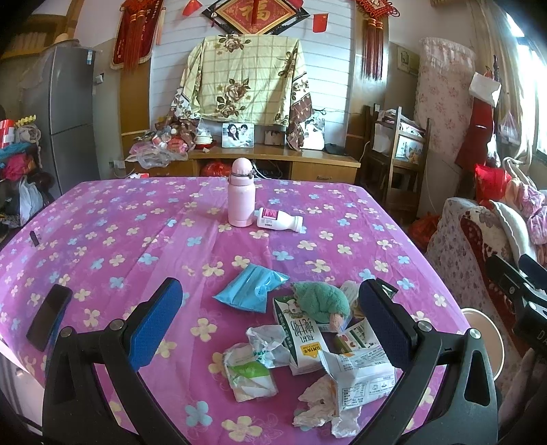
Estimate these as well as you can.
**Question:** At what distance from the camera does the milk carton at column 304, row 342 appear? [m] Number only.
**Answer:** 0.236

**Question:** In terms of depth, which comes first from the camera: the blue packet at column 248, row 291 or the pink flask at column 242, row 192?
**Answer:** blue packet

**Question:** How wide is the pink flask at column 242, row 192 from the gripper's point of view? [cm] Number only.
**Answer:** 6.5

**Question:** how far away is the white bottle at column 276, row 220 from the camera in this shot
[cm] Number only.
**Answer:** 50.1

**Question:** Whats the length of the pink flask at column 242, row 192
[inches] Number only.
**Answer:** 6.6

